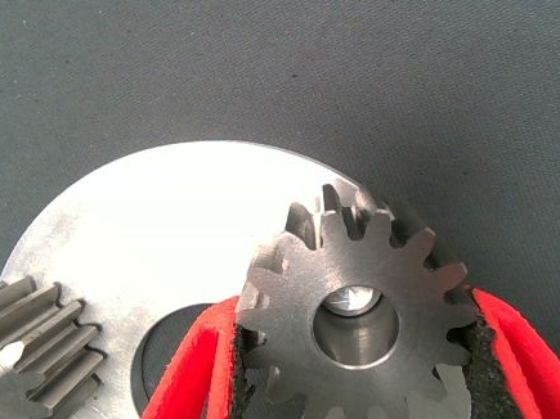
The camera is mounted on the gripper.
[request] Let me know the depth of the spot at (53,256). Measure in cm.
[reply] Somewhere near 13.7 centimetres.
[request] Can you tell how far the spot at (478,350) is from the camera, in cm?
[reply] Approximately 8.2 centimetres.
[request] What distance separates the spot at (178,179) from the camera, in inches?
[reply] That's 5.1 inches.
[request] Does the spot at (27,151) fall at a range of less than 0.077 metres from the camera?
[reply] no
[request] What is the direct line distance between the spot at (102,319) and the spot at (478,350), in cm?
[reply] It comes to 10.0 centimetres.
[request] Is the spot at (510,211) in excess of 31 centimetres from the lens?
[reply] no
